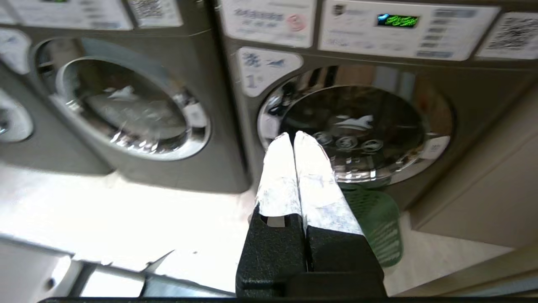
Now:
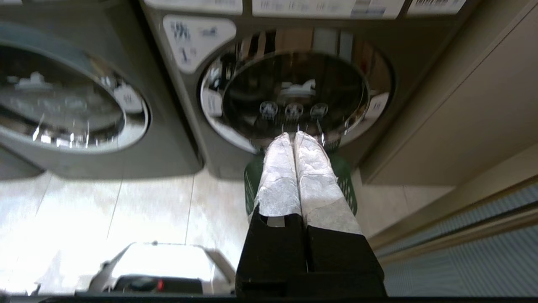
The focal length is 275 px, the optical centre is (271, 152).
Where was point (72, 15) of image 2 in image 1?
[165, 42]
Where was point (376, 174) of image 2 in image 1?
[427, 221]
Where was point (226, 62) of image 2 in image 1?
[287, 91]
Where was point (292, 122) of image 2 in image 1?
[343, 154]
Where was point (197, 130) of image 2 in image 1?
[250, 150]
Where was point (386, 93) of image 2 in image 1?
[446, 136]
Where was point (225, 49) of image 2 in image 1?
[288, 78]
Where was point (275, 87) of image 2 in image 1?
[330, 118]
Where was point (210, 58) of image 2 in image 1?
[274, 85]
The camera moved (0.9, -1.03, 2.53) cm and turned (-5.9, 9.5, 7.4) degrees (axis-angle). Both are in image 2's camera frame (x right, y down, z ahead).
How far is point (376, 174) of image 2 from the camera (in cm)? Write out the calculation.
Same point in image 1: (427, 221)
Lens distortion: small
With the camera's turn undone = (427, 221) rotated by (5.9, -9.5, -7.4) degrees = (375, 172)
Shift in y = 172 - 174 = -2 px, too small to triangulate
Depth by eye ≈ 117.4 cm
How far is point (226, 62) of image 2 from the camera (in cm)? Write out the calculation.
Same point in image 1: (287, 91)
Lens distortion: small
With the camera's turn undone = (287, 91) rotated by (5.9, -9.5, -7.4) degrees = (231, 61)
Shift in x = 231 - 226 = 5 px, too small to triangulate
Depth by eye ≈ 63.0 cm
